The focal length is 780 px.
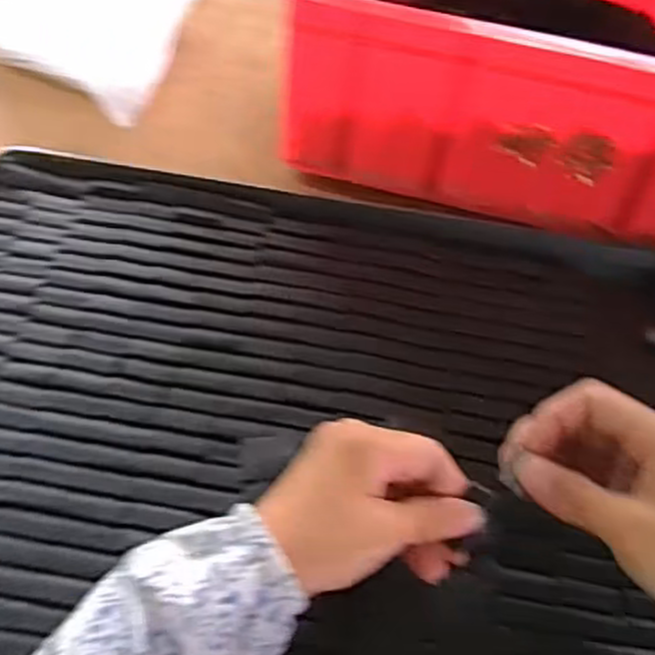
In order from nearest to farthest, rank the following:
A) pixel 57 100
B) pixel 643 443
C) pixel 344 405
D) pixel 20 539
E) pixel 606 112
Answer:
pixel 643 443 < pixel 20 539 < pixel 344 405 < pixel 606 112 < pixel 57 100

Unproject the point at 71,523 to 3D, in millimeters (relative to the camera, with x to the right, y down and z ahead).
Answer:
(-133, 102, 403)

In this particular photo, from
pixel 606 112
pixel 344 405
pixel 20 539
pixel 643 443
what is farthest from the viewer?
pixel 606 112

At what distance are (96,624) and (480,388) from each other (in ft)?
0.852

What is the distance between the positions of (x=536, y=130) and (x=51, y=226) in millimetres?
336

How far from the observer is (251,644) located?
32.1cm

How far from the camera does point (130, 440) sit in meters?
0.439

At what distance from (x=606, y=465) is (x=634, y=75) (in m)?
0.256

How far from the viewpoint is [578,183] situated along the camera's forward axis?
0.557 m

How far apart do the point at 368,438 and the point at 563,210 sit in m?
0.293

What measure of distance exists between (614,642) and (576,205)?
30.6cm

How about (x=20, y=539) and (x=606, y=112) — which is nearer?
(x=20, y=539)

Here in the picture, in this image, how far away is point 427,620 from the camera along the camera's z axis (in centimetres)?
39.5

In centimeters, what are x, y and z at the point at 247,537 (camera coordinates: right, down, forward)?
(-3.4, 9.0, 33.3)

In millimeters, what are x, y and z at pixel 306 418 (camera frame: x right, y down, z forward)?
(-12, 53, 453)

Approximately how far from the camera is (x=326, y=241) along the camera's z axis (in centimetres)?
55.7

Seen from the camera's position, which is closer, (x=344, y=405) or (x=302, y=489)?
(x=302, y=489)

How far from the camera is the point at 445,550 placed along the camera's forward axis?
385mm

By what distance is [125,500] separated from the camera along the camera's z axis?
414 mm

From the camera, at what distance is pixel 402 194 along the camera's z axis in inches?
23.44

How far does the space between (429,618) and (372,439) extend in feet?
0.348

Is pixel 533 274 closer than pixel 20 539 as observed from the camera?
No

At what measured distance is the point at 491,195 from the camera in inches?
22.57
